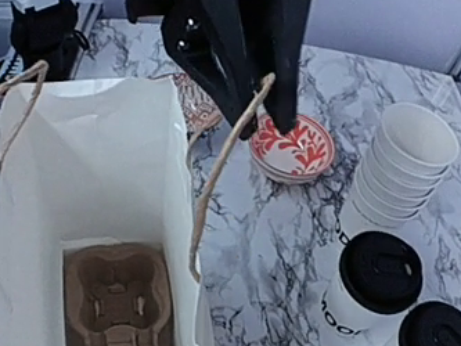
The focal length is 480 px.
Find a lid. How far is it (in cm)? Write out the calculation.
Pixel: (382, 274)
Edge pixels: (342, 253), (420, 292)
Size in the image = sqrt((420 - 342)**2 + (292 - 253)**2) = 87 px
True size ~ 8.6 cm
Distance from the camera = focal length * true size / size in the image = 480 * 8.6 / 87 = 47.4 cm
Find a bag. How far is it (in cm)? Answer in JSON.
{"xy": [93, 170], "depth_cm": 37.0}
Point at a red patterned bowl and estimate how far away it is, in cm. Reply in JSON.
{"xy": [295, 157], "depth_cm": 64.8}
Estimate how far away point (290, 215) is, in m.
0.611
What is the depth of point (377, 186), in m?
0.482
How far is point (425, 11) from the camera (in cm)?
83.1
